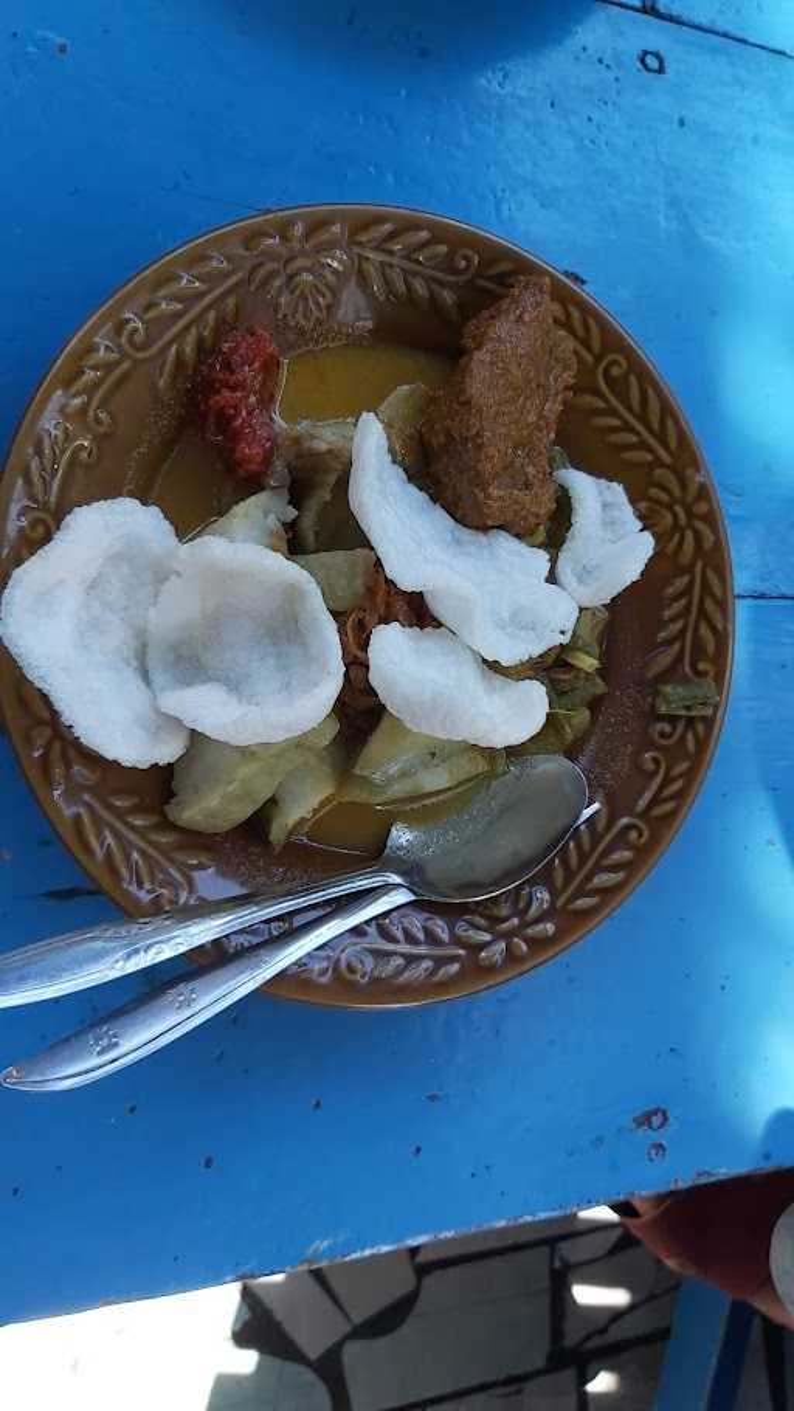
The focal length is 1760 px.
Input: Figure out the length of the brown fried fritter. I need it in mm. Reply in plain English.
Output: The real-world length of the brown fried fritter comes to approximately 76 millimetres.
Input: Before I pick it up, is the green vegetable piece seen at (234,777) wider than 55 millimetres? (Y/N)
Output: N
Input: How much does the green vegetable piece seen at (234,777) measure along its longest side, in mm? Reply in plain English.
Output: The length of the green vegetable piece seen at (234,777) is about 55 millimetres.
